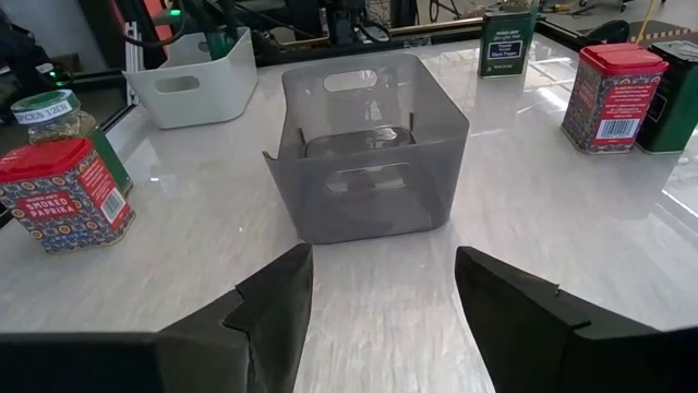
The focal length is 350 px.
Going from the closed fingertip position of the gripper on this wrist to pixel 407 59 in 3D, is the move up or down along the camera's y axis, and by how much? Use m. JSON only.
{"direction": "up", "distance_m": 0.158}

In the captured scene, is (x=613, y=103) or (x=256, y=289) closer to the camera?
(x=256, y=289)

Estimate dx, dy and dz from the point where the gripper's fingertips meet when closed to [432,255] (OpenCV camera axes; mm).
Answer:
(52, 24, 158)

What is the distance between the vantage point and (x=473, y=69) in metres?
0.586

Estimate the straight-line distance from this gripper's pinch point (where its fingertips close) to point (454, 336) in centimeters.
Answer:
13.4

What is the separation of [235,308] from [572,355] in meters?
0.059

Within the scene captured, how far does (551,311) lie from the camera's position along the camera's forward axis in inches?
2.54

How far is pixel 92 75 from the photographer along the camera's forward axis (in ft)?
2.697

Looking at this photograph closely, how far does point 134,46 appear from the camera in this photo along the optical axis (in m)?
0.612

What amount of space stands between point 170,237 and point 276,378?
0.288 metres

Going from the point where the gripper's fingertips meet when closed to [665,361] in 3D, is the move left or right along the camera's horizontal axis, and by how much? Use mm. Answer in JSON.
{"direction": "right", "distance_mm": 28}

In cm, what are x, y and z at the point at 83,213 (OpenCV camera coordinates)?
(-21.7, 1.2, 28.7)

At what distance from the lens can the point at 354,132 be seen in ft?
1.381

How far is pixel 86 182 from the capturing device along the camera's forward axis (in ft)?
0.927

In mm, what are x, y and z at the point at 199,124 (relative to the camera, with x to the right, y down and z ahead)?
(-220, -108, 516)

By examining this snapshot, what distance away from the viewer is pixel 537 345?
0.067m

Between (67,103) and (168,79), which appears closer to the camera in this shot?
(67,103)

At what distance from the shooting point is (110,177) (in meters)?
0.316

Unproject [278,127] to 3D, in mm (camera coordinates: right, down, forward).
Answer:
(-97, -98, 485)

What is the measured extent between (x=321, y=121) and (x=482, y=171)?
0.603 feet

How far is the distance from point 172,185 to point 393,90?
0.870ft

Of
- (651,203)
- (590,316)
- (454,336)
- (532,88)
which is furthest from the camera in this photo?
(532,88)

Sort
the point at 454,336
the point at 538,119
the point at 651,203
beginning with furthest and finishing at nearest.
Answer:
1. the point at 538,119
2. the point at 651,203
3. the point at 454,336

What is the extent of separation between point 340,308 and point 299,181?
8.9cm

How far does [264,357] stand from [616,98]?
371 millimetres

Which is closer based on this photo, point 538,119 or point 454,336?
point 454,336

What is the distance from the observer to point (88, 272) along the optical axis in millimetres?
295
